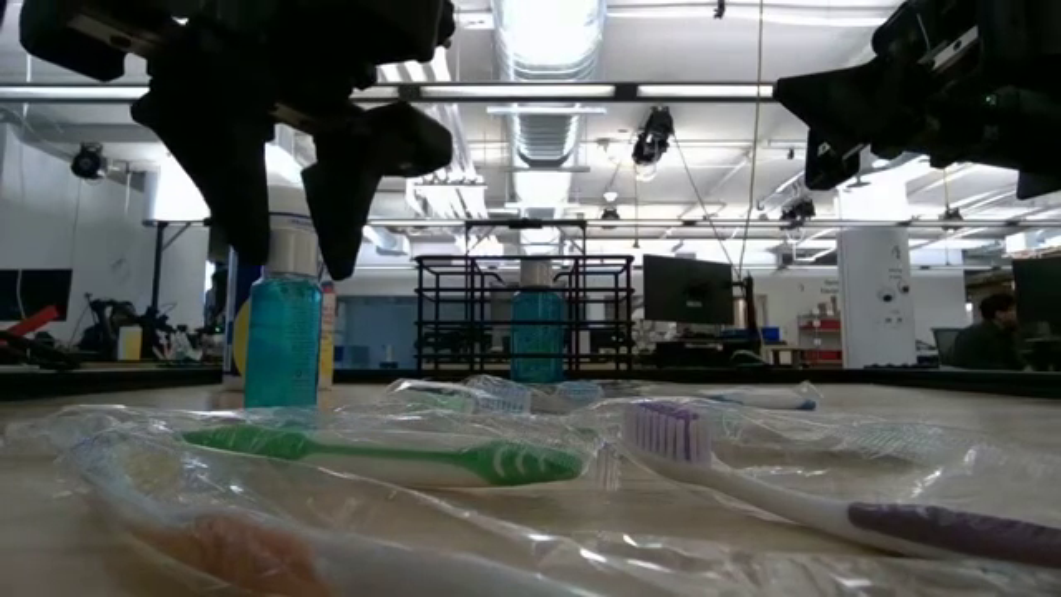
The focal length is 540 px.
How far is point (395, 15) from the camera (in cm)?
23.2
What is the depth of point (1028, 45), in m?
0.378
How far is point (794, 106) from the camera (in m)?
0.393
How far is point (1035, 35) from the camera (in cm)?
37.6
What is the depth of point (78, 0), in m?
0.186
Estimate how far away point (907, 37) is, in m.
0.397
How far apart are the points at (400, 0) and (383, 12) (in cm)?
1.1
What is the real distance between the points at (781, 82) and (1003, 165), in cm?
17.6
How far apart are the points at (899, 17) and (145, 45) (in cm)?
47.7
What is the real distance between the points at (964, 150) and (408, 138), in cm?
38.4
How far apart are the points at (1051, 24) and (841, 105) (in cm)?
15.6
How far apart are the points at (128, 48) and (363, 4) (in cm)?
9.8
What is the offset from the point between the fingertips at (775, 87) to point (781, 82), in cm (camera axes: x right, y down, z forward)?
0.2, -0.1, -0.5
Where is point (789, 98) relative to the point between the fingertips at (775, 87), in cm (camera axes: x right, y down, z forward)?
0.9, 1.0, -0.4
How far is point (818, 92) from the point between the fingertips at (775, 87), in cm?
2.9
